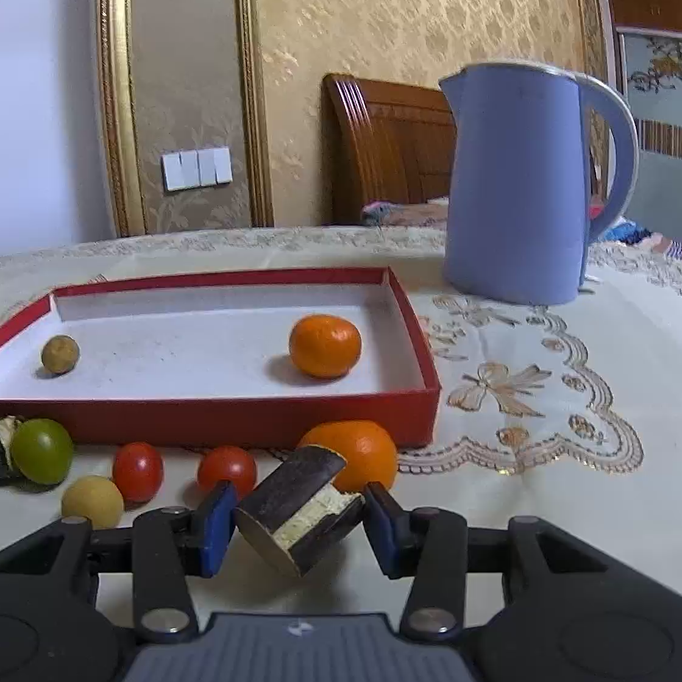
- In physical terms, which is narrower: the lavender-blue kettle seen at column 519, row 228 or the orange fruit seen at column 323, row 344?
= orange fruit
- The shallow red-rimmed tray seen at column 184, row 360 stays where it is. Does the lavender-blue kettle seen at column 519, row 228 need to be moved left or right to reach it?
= left
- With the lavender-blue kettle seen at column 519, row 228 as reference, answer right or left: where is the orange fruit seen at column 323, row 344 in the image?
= left
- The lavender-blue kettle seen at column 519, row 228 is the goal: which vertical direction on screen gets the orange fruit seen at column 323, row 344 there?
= up
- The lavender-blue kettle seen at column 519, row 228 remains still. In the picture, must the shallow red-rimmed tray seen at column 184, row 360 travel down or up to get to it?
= up
